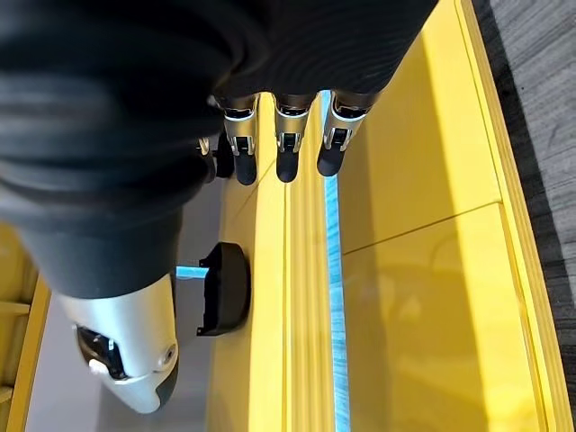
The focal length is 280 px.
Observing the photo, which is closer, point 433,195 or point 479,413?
point 479,413

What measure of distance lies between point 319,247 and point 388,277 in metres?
0.389

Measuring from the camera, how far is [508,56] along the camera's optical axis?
521 millimetres

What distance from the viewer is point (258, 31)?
5.8 cm

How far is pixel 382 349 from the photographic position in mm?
598

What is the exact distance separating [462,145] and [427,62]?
0.641ft

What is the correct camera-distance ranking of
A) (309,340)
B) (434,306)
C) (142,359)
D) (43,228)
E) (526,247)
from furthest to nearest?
(434,306)
(526,247)
(309,340)
(142,359)
(43,228)

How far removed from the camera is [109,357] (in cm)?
7.4

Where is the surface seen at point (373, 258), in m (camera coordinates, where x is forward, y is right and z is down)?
(0.640, 0.225, 0.065)

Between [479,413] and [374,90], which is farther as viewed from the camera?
[479,413]

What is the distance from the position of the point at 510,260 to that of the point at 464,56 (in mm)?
334

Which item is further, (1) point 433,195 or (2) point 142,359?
(1) point 433,195

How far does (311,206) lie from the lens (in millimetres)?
274

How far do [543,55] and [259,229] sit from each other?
1.868ft

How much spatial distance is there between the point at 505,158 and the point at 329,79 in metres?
0.460

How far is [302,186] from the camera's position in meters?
0.276

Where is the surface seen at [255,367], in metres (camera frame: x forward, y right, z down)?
(0.311, -0.021, 0.151)

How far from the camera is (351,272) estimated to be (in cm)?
71.7

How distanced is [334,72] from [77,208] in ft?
0.235

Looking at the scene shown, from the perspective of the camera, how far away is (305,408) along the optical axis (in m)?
0.226

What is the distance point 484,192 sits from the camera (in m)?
0.420

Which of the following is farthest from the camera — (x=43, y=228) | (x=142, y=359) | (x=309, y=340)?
(x=309, y=340)

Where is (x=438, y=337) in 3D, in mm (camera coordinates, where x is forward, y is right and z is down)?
(475, 274, 180)
